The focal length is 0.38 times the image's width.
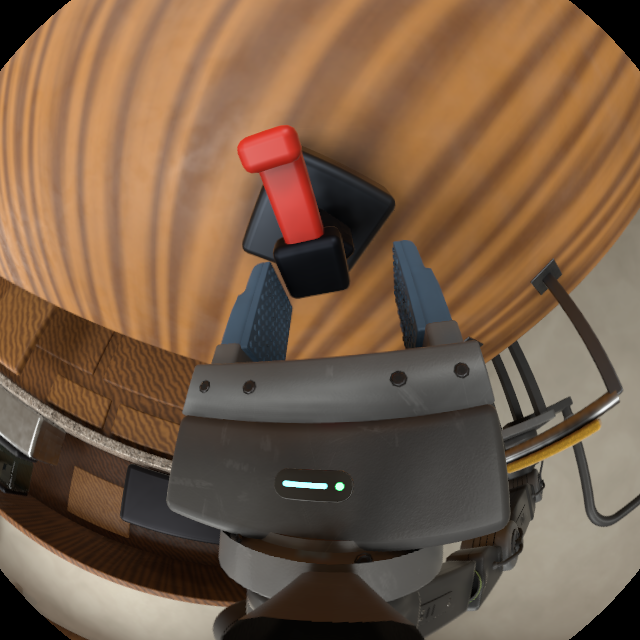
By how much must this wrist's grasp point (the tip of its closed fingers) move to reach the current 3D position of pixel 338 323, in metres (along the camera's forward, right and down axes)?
(0.162, 0.013, 0.027)

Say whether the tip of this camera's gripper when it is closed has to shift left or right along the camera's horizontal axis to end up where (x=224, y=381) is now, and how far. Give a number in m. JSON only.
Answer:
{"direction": "left", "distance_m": 0.040}

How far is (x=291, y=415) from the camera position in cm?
6.1

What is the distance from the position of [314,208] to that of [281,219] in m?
0.02

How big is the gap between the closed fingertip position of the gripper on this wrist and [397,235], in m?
0.11

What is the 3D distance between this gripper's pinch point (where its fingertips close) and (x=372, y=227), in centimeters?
6.1

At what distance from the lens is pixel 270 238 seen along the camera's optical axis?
0.552 ft

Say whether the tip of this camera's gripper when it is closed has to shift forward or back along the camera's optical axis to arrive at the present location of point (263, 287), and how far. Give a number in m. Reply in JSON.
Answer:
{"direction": "back", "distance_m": 0.019}

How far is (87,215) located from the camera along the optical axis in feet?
0.53

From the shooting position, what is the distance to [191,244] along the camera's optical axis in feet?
0.67

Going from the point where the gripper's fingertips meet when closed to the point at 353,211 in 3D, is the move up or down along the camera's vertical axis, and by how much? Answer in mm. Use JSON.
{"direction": "up", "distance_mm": 51}

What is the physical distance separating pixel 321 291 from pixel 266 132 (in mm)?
86

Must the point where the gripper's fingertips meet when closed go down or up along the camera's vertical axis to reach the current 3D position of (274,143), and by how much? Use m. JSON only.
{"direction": "up", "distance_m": 0.040}

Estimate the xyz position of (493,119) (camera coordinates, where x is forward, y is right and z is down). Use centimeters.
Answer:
(11.1, 13.7, -15.9)

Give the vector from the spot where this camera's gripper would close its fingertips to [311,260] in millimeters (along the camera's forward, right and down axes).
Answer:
(-10, -13, -7)

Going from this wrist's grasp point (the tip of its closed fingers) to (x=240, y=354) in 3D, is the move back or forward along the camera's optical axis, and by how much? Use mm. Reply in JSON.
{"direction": "back", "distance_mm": 40}

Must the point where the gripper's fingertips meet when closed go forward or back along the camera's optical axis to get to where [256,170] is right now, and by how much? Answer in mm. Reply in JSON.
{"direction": "back", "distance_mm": 50}

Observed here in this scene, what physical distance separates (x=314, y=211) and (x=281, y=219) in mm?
16

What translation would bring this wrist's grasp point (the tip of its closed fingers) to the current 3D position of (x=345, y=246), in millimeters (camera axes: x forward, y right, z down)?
(9, 6, -20)

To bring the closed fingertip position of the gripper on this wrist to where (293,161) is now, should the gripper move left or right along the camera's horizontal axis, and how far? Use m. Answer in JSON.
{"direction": "left", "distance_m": 0.019}
